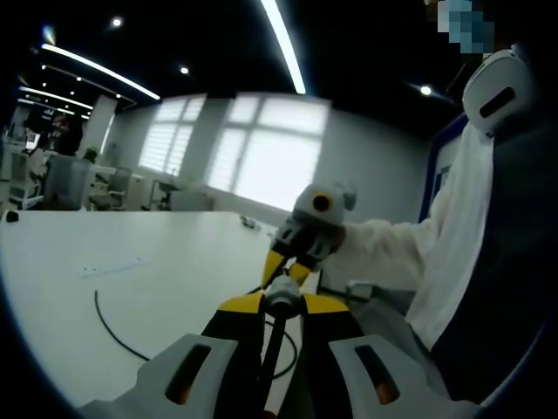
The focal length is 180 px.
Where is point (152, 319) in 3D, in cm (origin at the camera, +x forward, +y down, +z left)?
(29.9, 25.6, 30.3)

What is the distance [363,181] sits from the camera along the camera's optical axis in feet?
7.440

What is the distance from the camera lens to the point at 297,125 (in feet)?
8.203

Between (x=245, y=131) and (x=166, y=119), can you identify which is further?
(x=166, y=119)

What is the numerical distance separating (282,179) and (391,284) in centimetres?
234.5

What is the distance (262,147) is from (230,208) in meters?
1.048

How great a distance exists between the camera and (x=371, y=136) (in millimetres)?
2215

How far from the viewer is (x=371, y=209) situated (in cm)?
223.8

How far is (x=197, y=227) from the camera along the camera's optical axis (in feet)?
3.788

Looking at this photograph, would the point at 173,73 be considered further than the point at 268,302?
Yes

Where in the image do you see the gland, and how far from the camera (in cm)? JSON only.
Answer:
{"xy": [281, 294], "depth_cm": 9.7}

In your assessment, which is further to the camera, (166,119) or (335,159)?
(166,119)

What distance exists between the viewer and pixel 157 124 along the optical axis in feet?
10.410

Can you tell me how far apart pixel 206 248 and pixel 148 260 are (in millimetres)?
348

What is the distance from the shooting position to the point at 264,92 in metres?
2.610

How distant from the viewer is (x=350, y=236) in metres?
0.312

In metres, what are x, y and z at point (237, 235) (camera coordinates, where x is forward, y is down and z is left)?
(1.296, 0.181, 0.312)

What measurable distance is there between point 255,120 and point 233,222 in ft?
5.971
